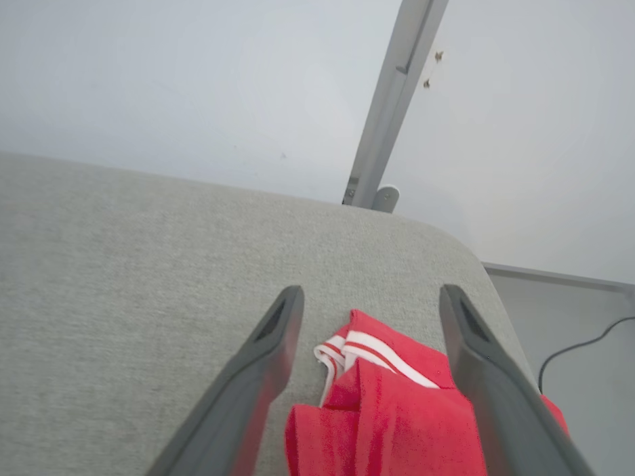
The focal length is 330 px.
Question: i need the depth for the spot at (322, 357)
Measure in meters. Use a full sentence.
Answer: The spot at (322, 357) lies at roughly 0.240 m from the camera.

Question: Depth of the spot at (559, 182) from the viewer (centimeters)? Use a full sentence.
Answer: From the viewpoint of this photo, the spot at (559, 182) is 69.5 cm away.

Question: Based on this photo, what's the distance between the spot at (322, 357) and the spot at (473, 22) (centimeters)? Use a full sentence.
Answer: Between the spot at (322, 357) and the spot at (473, 22), the distance is 53.5 cm.

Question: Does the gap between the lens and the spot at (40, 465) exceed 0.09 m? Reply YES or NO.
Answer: YES

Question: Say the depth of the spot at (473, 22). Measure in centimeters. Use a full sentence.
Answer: The camera is separated from the spot at (473, 22) by 48.1 cm.

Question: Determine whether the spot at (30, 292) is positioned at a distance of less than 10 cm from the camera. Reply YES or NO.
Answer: NO

